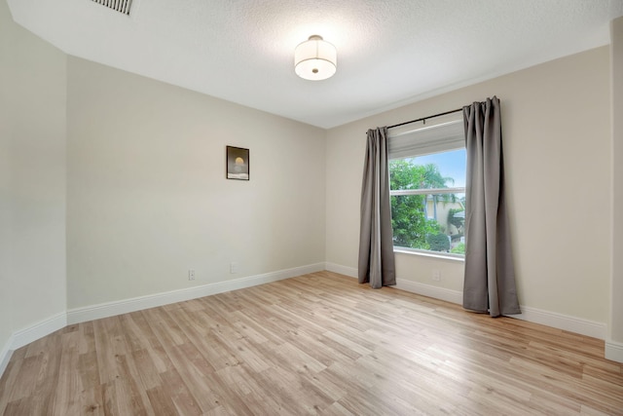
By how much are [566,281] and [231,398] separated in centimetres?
294

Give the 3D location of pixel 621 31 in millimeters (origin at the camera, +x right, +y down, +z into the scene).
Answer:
(2277, -1294, 1858)

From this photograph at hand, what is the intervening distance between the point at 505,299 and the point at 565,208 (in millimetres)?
1011

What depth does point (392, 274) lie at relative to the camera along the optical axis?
11.6 ft

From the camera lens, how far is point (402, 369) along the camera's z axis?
5.73 ft

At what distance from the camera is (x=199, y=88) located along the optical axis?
9.91 feet

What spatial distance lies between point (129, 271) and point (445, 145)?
3857mm

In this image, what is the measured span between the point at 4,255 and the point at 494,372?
3.56 metres

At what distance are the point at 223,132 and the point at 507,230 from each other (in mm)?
3456

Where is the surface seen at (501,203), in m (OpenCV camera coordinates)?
(1.96, -0.05, 2.61)

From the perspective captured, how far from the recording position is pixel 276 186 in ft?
12.9

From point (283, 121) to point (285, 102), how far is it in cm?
58

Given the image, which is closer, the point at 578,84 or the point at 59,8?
the point at 59,8

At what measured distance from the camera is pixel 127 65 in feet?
8.36

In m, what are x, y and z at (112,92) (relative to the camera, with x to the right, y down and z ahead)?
(-2.02, -1.17, 2.56)

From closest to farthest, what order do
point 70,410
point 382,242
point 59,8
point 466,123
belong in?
point 70,410 → point 59,8 → point 466,123 → point 382,242

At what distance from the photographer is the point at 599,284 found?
2.15 metres

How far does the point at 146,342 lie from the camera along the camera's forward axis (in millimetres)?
2084

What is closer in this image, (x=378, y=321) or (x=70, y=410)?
(x=70, y=410)

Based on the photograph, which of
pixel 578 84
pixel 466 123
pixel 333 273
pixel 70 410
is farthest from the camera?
pixel 333 273

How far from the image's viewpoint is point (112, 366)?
5.79ft

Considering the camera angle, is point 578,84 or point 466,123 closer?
point 578,84

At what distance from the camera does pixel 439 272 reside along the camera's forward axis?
3111 millimetres
